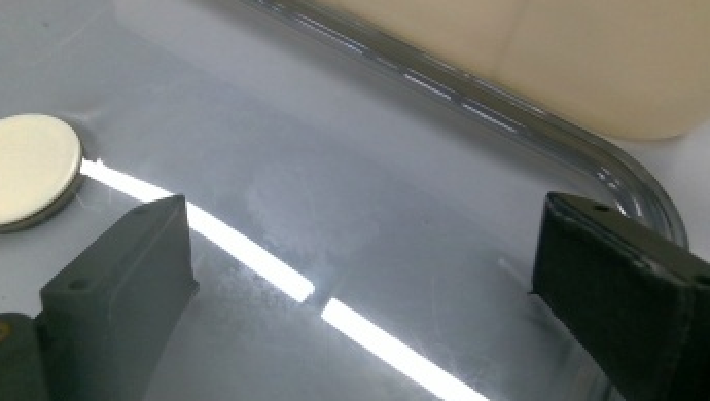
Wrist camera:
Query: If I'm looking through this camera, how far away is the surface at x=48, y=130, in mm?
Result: 116 millimeters
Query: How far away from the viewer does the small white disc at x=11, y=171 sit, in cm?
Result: 10.9 centimeters
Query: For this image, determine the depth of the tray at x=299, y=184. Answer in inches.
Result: 4.7 inches
